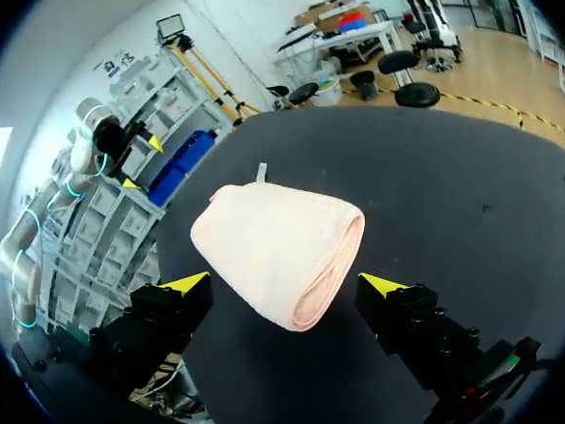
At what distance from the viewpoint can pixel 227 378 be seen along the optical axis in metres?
0.231

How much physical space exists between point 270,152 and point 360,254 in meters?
0.383

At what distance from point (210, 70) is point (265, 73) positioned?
0.716 metres

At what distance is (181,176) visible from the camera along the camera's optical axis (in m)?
1.753

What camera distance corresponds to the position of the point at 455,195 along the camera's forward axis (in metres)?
0.192

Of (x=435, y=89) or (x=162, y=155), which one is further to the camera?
(x=162, y=155)

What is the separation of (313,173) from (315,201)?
98 mm

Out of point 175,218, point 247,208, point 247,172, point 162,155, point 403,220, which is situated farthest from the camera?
point 162,155

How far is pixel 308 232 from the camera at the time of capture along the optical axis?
27.3 centimetres

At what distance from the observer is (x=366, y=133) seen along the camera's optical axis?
35.6 cm

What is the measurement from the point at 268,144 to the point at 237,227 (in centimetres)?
30.7

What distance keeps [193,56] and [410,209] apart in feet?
7.527

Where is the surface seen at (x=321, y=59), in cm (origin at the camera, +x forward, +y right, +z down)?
(204.5, 48.9, -195.9)

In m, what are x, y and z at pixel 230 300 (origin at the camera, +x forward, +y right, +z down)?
(0.323, -0.091, 0.155)

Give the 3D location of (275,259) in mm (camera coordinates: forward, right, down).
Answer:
(273, -9, 65)

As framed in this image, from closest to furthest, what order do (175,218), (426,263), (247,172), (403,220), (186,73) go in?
1. (426,263)
2. (403,220)
3. (247,172)
4. (175,218)
5. (186,73)

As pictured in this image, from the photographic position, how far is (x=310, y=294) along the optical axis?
0.220m

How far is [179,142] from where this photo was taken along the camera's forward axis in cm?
192.1

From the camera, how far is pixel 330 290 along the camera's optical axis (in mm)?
227

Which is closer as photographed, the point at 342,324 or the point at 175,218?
the point at 342,324

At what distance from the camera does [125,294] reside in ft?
5.880

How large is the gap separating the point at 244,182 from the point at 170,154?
188.8cm
